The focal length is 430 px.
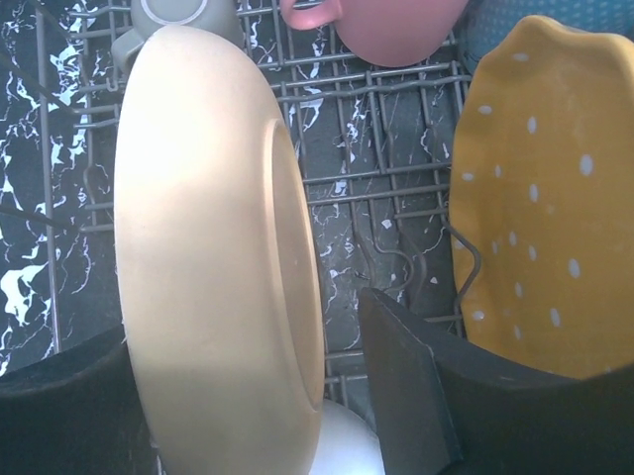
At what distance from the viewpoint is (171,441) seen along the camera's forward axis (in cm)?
9.2

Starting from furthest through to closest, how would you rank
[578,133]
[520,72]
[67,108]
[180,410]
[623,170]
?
[67,108]
[520,72]
[578,133]
[623,170]
[180,410]

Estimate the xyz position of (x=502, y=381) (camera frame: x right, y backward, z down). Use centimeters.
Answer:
(2.9, -6.9, 2.2)

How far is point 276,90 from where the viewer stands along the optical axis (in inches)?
11.77

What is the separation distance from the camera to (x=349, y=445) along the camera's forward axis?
23.3 centimetres

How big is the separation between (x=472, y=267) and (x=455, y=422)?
0.213 m

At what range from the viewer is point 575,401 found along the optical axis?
47mm

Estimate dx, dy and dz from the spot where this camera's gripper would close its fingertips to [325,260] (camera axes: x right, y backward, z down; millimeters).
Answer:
(20, -142, -5)

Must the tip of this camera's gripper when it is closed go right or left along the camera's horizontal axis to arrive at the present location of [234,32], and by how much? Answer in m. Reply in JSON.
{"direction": "left", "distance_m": 0.037}

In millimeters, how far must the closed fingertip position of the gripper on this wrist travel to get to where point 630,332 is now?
118

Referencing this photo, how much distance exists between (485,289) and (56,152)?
0.303 metres

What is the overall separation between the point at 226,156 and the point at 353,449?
195mm

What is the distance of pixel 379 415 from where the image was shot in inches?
4.82

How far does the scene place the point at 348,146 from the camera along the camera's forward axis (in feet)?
0.941

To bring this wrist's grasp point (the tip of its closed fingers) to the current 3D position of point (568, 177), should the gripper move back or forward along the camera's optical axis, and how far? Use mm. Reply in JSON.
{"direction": "forward", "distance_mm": 25}

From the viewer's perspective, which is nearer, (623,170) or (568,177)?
(623,170)

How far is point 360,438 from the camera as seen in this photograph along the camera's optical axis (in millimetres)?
242

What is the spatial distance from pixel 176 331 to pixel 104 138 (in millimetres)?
255

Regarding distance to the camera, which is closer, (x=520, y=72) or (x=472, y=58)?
(x=520, y=72)

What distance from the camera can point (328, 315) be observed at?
0.287 m

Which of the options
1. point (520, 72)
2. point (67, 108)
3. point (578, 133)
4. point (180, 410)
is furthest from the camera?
point (67, 108)

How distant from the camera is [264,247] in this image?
10.2 cm

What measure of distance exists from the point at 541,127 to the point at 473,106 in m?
0.049

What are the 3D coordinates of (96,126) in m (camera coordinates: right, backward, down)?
(-0.151, -0.282, -0.077)

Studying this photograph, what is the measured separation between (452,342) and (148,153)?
0.078 m

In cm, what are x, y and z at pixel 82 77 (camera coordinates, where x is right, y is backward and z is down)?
(-16.7, -29.1, -11.4)

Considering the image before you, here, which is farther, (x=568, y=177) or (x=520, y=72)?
(x=520, y=72)
